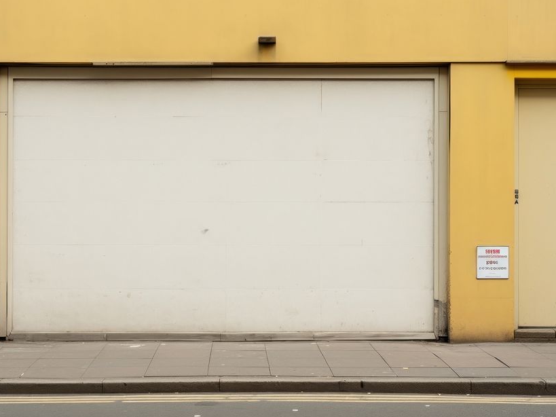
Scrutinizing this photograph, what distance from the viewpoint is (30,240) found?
33.0 ft

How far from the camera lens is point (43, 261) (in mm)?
10065

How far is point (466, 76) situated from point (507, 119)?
2.85 feet

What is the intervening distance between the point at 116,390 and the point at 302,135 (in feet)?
14.9

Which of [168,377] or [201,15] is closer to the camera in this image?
[168,377]

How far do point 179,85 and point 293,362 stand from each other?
14.2ft

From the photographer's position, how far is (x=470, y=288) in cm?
1011

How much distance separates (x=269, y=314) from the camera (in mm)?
10176

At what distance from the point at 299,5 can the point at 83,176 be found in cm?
400

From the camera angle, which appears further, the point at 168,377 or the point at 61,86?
the point at 61,86

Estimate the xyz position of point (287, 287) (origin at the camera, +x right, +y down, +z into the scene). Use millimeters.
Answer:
(139, 1163, 10186)

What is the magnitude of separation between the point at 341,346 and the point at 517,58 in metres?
4.84

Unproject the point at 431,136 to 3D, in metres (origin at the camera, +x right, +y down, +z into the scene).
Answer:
(2.26, -1.06, 10.28)

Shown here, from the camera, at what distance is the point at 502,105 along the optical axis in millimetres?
10130

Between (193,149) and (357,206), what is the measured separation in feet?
8.39

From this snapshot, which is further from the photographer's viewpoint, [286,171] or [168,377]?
[286,171]

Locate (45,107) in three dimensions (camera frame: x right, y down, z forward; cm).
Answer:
(-341, -148, 1008)

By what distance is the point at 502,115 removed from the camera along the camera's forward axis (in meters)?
10.1

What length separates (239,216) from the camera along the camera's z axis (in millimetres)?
10175

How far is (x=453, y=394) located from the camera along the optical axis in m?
7.77

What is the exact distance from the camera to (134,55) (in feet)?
32.5
